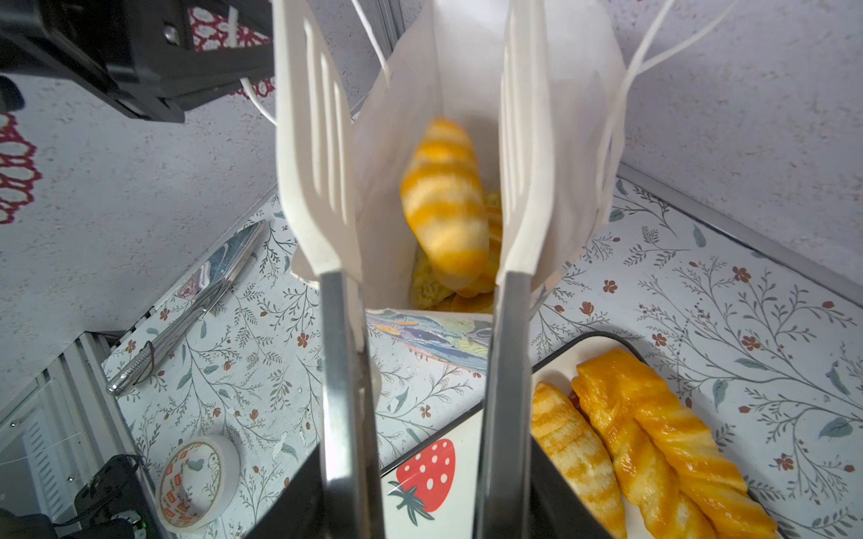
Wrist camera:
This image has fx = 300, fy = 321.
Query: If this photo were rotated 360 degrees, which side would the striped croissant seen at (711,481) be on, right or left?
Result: Right
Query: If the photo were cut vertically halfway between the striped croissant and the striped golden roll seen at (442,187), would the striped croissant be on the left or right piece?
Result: Right
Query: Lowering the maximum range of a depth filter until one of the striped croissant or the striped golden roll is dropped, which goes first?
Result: The striped croissant
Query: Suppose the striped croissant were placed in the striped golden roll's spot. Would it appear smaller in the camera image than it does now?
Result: No
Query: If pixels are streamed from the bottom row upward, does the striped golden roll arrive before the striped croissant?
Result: No
